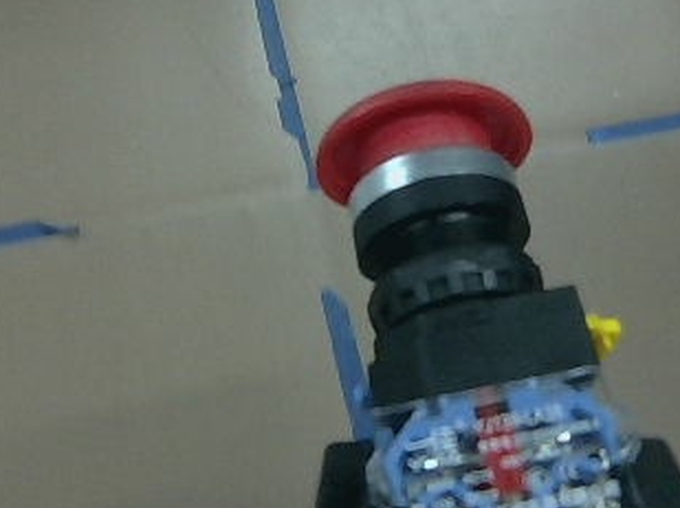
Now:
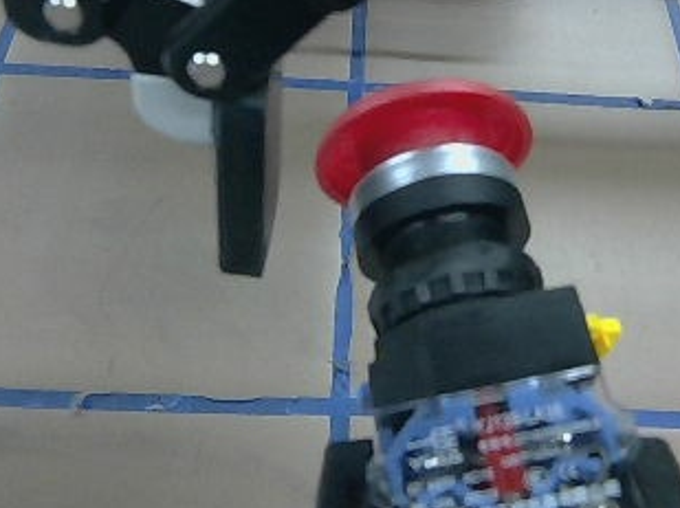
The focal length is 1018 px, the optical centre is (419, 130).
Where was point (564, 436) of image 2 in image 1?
moved
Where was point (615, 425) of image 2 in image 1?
moved
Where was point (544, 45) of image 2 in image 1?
out of view
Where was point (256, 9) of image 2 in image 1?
moved
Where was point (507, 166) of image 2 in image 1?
moved
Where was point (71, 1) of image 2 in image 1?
out of view
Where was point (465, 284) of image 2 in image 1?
moved
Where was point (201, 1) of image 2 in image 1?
out of view
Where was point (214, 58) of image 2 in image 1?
out of view
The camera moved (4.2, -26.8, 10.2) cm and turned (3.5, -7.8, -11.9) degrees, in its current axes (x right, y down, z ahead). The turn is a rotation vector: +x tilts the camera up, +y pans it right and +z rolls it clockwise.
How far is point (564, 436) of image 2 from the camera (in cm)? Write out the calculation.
In image 1: it moved, so can't triangulate
Estimated depth ≈ 14.3 cm
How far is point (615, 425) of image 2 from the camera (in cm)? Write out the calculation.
In image 1: it moved, so can't triangulate
Estimated depth ≈ 14.5 cm
